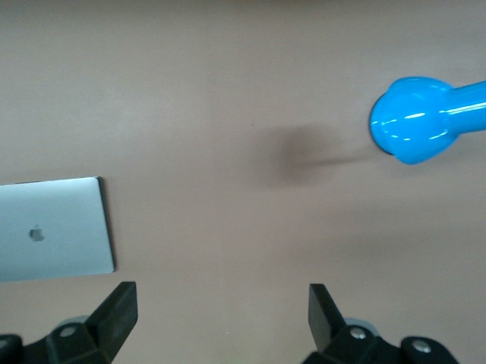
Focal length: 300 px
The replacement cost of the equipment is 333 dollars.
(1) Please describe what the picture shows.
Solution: The picture shows a beige surface with a closed silver laptop at the left, a glossy blue rounded object with a narrower neck at the upper right, and two black gripper jaws along the bottom edge.
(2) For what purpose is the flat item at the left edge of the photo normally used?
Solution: Computing tasks
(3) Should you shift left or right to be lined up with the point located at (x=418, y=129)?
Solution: right
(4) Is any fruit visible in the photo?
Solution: No
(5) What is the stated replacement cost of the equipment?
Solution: 333 dollars
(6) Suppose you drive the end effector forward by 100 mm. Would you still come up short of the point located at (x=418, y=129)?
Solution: yes
